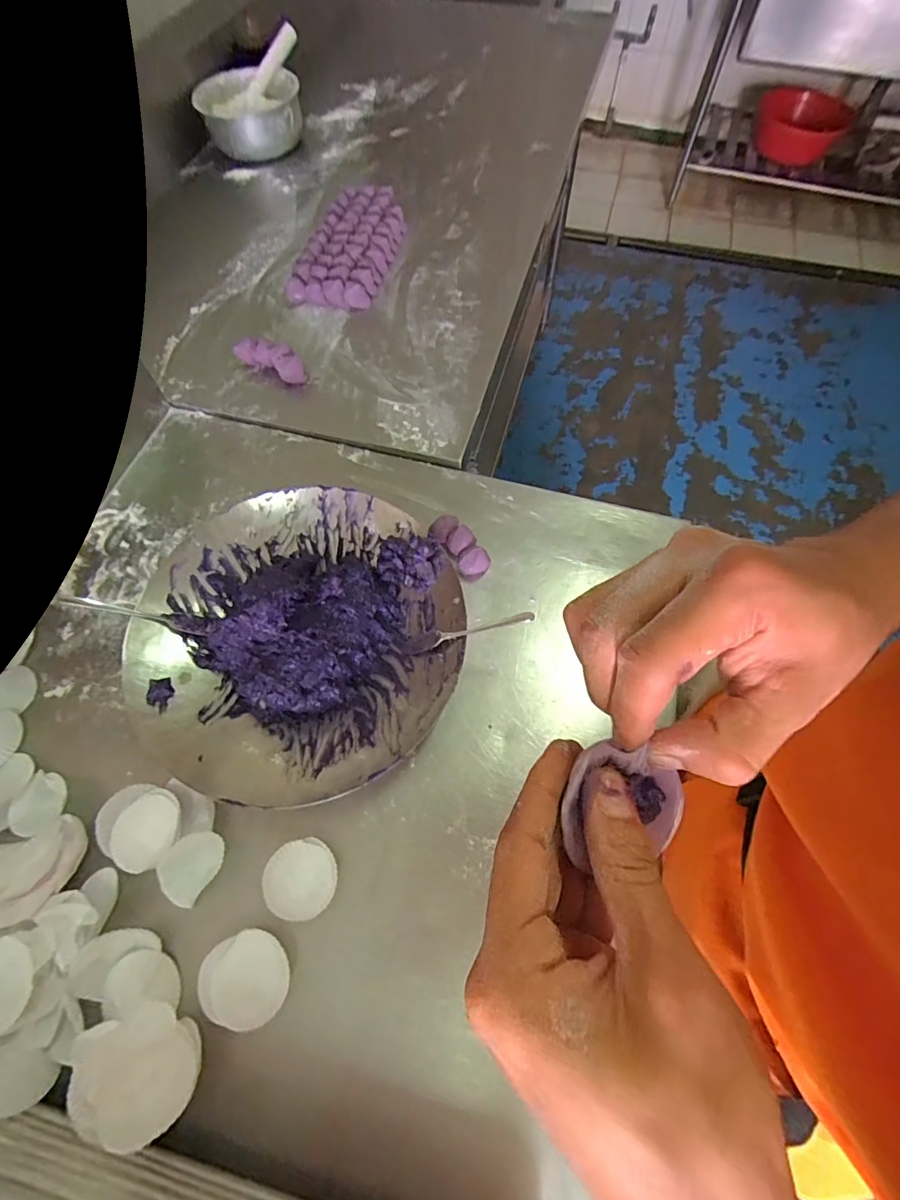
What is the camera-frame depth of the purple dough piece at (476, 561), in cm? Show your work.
Edge pixels: (474, 545), (474, 581)
Physical size across the view ≈ 4.0 cm
Size in pixels = 581 − 545 = 36 px
Focal length ≈ 490 px
Distance = focal length × physical size / size in pixels = 490 × 4.0 / 36 = 54.4 cm
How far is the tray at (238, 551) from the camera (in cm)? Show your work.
Edge pixels: (122, 648), (465, 648)
Physical size across the view ≈ 34.1 cm
Size in pixels = 465 − 122 = 343 px
Distance = focal length × physical size / size in pixels = 490 × 34.1 / 343 = 48.7 cm
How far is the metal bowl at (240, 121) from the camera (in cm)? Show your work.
Edge pixels: (192, 105), (301, 106)
Physical size across the view ≈ 20.6 cm
Size in pixels = √((301 − 192)² + (106 − 105)²) = 109 px
Distance = focal length × physical size / size in pixels = 490 × 20.6 / 109 = 92.6 cm
